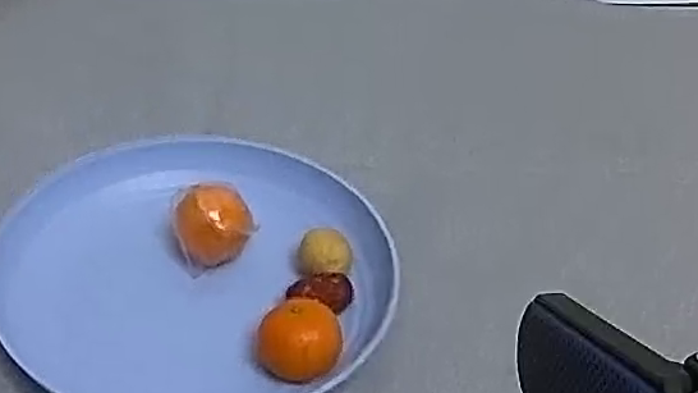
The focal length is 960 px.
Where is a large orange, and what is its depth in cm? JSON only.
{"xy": [215, 220], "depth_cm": 45.6}
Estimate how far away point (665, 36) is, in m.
0.62
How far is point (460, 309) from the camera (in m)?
0.44
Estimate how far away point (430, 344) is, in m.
0.42
